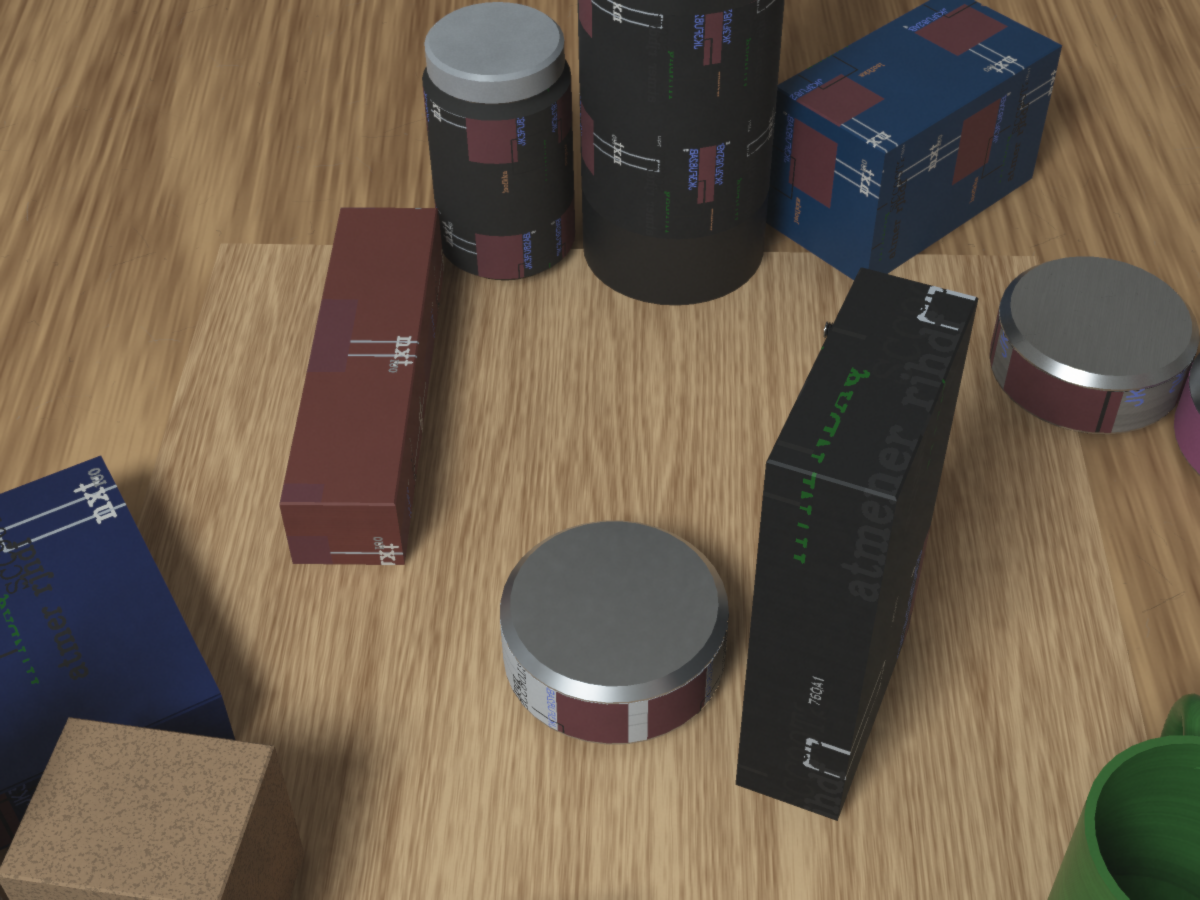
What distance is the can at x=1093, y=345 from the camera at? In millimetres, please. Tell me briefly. Roughly 700mm.
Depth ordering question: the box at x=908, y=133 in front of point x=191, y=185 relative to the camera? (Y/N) Y
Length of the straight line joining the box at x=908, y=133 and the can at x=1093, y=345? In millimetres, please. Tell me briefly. Roughly 124mm in a straight line.
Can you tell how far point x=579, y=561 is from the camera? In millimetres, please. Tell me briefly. About 622mm from the camera.
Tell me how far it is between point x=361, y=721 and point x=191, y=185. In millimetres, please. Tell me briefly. Best guess: 348mm.
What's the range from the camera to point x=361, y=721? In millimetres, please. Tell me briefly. Roughly 615mm from the viewpoint.
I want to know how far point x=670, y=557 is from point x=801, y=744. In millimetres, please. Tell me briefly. It comes to 96mm.
